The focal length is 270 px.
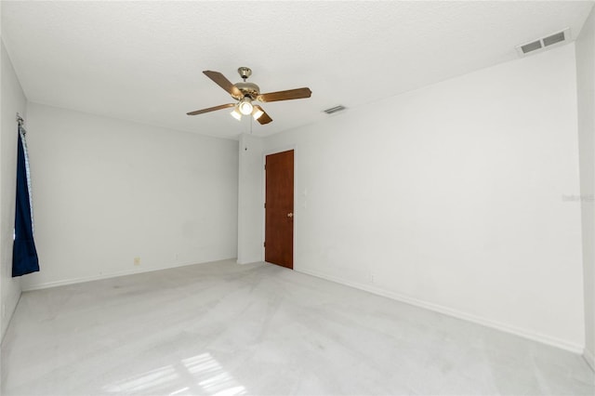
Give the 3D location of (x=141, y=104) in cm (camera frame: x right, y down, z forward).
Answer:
(-216, -130, 371)

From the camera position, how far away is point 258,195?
5.48 m

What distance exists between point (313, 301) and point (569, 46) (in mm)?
3451

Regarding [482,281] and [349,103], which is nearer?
[482,281]

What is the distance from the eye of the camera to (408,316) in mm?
2842

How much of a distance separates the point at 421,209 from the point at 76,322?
3.87 metres

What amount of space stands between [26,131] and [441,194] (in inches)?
212

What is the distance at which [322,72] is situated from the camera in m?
2.79

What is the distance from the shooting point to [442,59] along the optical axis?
2539mm

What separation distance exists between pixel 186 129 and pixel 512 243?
5.07 metres

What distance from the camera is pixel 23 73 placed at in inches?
112

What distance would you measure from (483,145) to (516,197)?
23.1 inches

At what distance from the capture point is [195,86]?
3.12m

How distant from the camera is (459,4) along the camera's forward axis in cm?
185

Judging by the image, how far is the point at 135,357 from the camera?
2.08 m

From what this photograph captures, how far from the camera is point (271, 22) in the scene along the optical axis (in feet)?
6.62

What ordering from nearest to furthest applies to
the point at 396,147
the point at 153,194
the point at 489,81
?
the point at 489,81, the point at 396,147, the point at 153,194

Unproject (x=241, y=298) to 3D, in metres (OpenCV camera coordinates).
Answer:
(-0.70, 1.26, 3.33)

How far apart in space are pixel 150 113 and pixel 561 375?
17.5ft

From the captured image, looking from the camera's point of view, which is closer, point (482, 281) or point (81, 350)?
point (81, 350)

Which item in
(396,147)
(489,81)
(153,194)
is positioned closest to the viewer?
(489,81)

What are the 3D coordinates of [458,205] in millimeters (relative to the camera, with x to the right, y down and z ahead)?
(1725, 85, 2861)

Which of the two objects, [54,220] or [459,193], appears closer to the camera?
[459,193]
